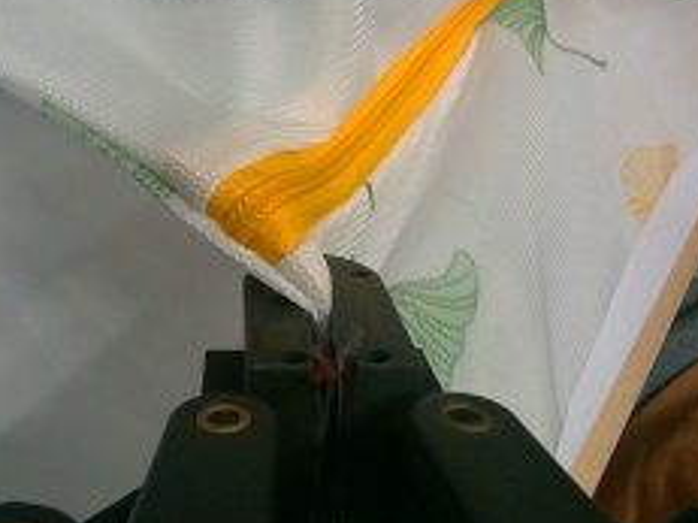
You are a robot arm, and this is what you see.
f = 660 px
depth of the spot at <179, 246> (inches): 5.8
closest to lens, the spot at <608, 473> or the spot at <427, 442>: spot at <427, 442>
depth to the spot at <43, 219> (inches): 5.3
viewer distance to the spot at <633, 451> (inches): 10.1
the spot at <228, 331> range from camera (inches): 5.7
depth reading for the spot at <58, 222> (inches): 5.4
distance from the spot at <43, 219> to the spot at <633, 451> (inches): 8.8
